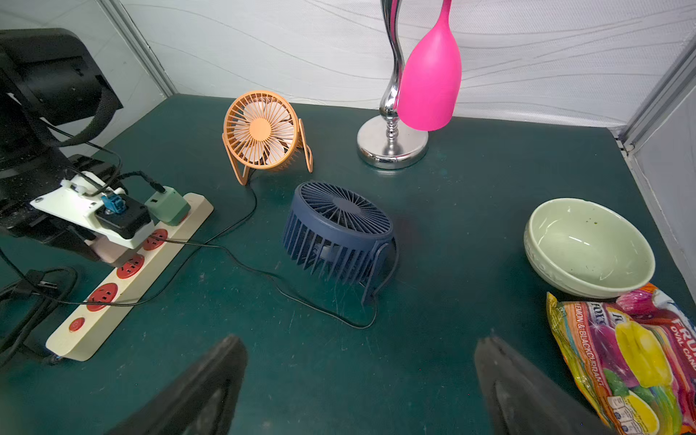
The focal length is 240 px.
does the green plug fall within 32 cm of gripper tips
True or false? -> false
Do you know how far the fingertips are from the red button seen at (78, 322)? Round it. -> 43 cm
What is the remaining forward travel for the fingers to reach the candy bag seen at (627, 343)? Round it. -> 9 cm
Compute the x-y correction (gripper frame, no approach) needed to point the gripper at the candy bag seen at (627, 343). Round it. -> right 24 cm, down 11 cm
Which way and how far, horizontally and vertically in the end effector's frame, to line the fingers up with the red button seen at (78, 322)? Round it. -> left 36 cm, down 17 cm
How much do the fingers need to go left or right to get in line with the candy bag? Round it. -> right 24 cm
